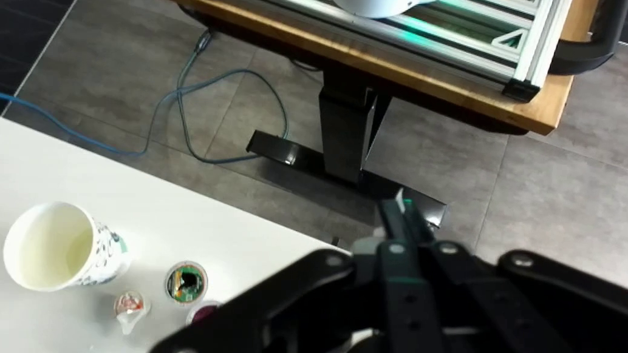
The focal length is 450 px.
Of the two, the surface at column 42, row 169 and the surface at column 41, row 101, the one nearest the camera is the surface at column 42, row 169.
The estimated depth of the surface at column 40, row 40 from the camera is 1.63 m.
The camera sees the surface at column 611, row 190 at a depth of 1.41 m.
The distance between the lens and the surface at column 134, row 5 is 1.67 m.
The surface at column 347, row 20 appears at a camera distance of 0.60 m.
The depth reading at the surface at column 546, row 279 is 0.11 m.
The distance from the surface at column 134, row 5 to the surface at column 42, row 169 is 1.31 m.
